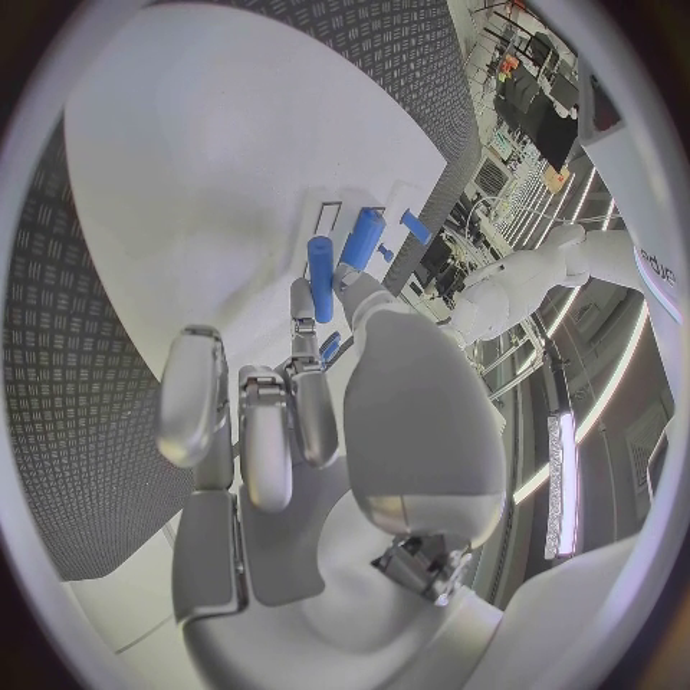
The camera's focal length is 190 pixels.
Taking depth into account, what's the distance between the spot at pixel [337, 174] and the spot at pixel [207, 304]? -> 10.3 cm
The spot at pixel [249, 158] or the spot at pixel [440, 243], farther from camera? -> the spot at pixel [440, 243]
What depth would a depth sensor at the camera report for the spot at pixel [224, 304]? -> 10.7 cm
